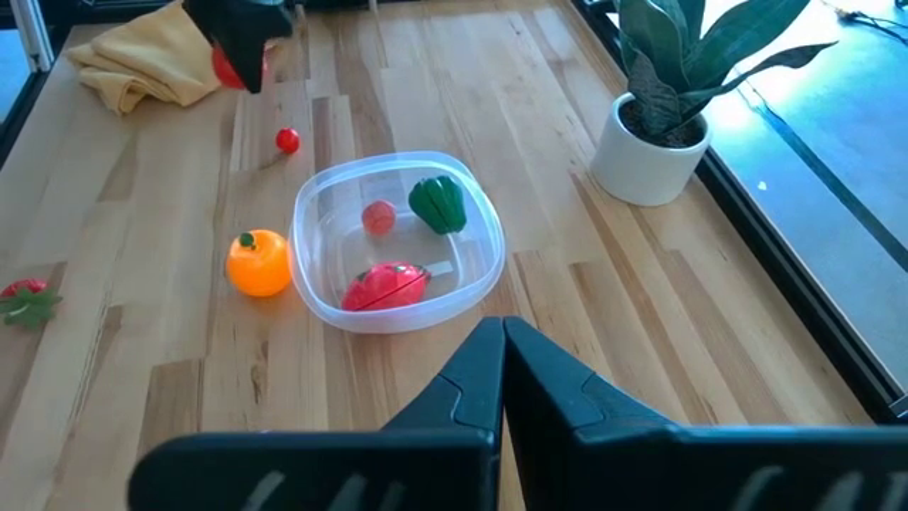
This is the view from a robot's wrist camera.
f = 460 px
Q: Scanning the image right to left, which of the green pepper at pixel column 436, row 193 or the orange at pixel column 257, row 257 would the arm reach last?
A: the orange
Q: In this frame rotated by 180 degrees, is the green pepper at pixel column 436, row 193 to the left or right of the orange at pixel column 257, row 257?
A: left
